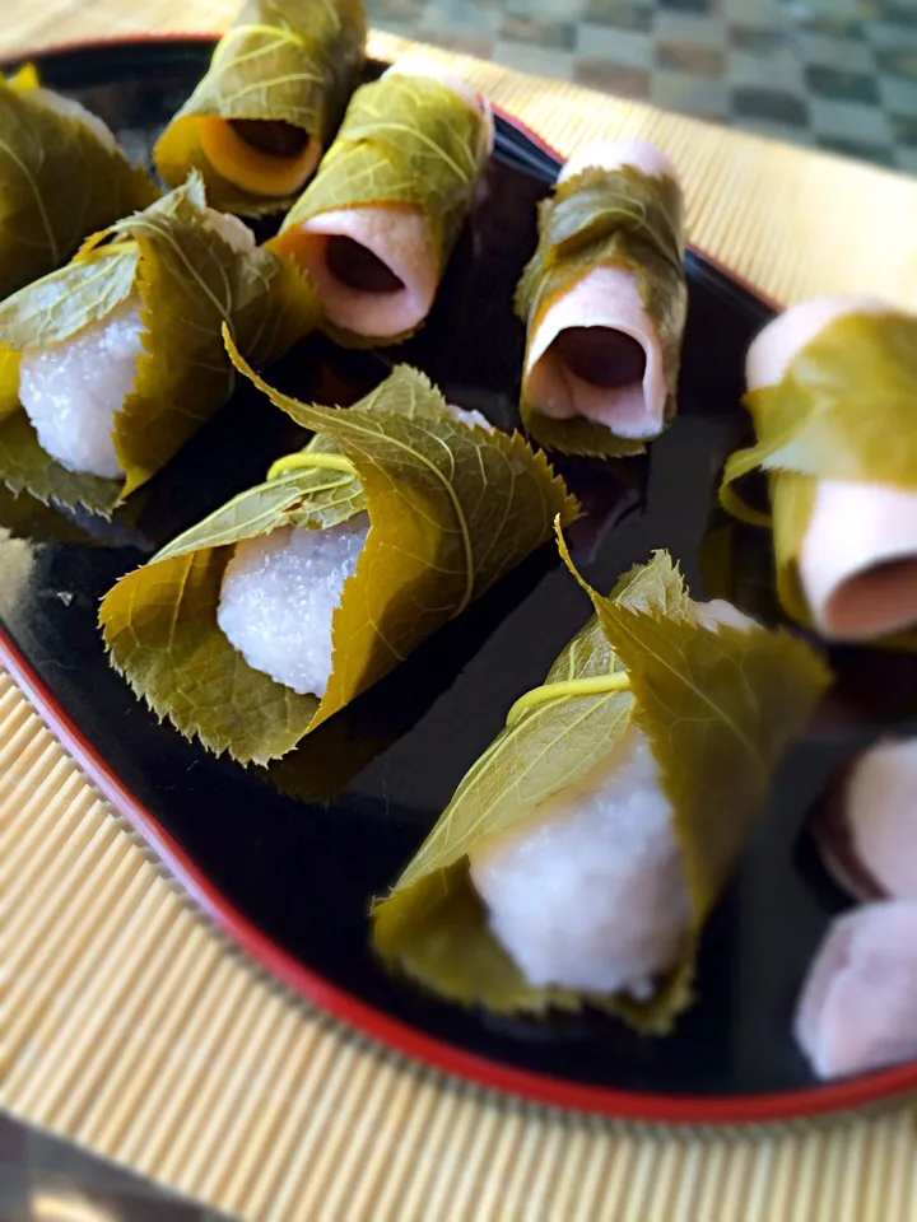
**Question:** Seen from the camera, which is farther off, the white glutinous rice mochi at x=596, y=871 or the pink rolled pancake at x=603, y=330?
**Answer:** The pink rolled pancake is deeper.

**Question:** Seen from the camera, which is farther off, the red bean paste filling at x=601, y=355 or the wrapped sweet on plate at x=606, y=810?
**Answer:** The red bean paste filling is deeper.

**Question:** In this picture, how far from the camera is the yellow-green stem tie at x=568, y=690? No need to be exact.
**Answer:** Somewhere near 8 inches.

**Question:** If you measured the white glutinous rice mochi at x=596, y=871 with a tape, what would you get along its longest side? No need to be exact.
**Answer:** Approximately 2 inches.

